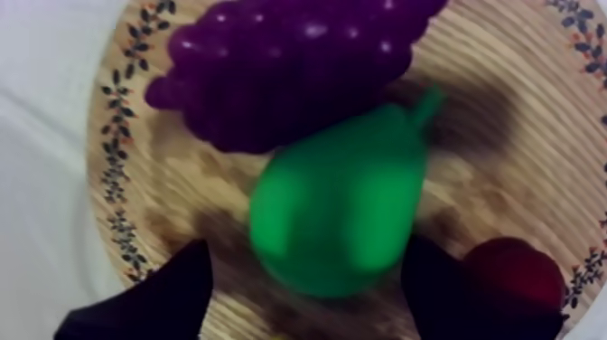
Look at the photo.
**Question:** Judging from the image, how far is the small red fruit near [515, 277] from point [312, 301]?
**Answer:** 0.114 meters

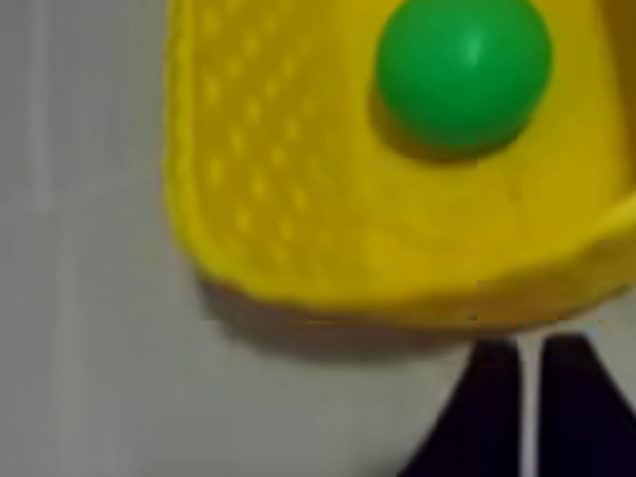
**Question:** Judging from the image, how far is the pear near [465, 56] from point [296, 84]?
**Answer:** 0.078 meters

